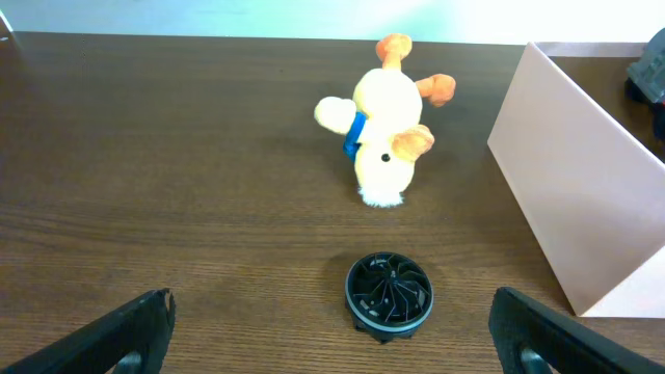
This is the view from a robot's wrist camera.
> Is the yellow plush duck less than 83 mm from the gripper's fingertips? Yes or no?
no
